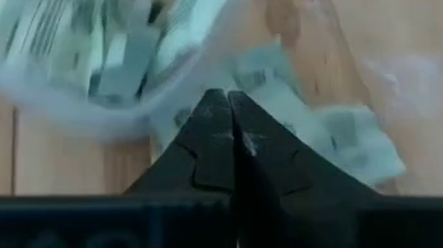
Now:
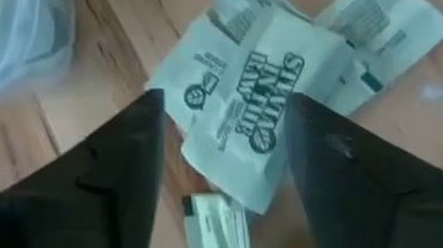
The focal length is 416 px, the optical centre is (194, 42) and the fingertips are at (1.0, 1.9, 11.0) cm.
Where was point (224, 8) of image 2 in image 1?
[245, 63]
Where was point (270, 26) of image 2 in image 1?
[278, 94]
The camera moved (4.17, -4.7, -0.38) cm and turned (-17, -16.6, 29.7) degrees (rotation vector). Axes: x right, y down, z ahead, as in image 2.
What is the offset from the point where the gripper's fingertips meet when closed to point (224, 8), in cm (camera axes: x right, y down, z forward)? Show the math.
In image 1: (245, 63)
Lens distortion: small
With the camera's turn undone = (245, 63) rotated by (17, 16.6, -29.7) degrees = (346, -127)
Parallax in y = -127 - 8 = -135 px
Pixels from centre = -127 - 42 = -169 px
Depth = (focal length · move down - pixels from centre · move ahead) / parallax = (416 · (-4.7) - (-169) · (-0.38)) / (-135) = (-1955.2 - 64.22) / (-135) = -2019.42 / (-135) = 15.0 cm
Right of the camera = (x - centre x) · depth / focal length = (224 - 194) · 15.0 / 416 = 1.1 cm
Down from the camera = (y - centre y) · depth / focal length = (8 - 42) · 15.0 / 416 = -1.2 cm
Offset = (right, down, depth) - fingertips = (1.1, -1.2, 15.0) - (1.0, 1.9, 11.0) = (0.1, -3.1, 4.0) cm
Is that point where the fingertips would close? no
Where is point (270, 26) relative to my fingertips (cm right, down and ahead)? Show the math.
In image 1: (278, 94)
Lens distortion: small
With the camera's turn undone = (278, 94) rotated by (17, 16.6, -29.7) degrees = (398, -117)
Parallax in y = -117 - 26 = -143 px
Pixels from centre = -117 - 42 = -159 px
Depth = (focal length · move down - pixels from centre · move ahead) / parallax = (416 · (-4.7) - (-159) · (-0.38)) / (-143) = (-1955.2 - 60.42) / (-143) = -2015.62 / (-143) = 14.1 cm
Right of the camera = (x - centre x) · depth / focal length = (270 - 194) · 14.1 / 416 = 2.6 cm
Down from the camera = (y - centre y) · depth / focal length = (26 - 42) · 14.1 / 416 = -0.5 cm
Offset = (right, down, depth) - fingertips = (2.6, -0.5, 14.1) - (1.0, 1.9, 11.0) = (1.6, -2.4, 3.1) cm
Is that point where the fingertips would close? no
